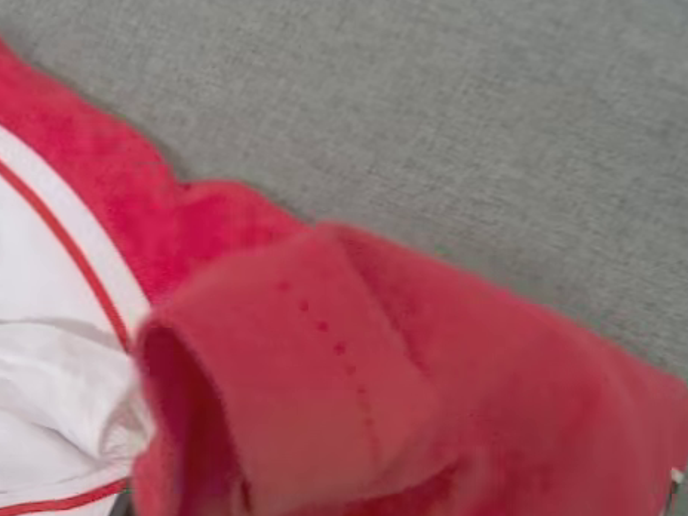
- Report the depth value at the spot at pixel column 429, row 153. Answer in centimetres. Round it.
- approx. 24 cm
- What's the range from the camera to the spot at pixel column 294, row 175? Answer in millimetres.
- approx. 235 mm
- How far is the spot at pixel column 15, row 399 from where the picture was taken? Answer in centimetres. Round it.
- approx. 20 cm
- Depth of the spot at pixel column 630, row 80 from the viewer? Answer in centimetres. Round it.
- approx. 25 cm
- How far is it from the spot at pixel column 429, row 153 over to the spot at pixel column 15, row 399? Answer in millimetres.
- approx. 144 mm
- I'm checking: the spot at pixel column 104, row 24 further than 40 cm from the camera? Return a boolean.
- false
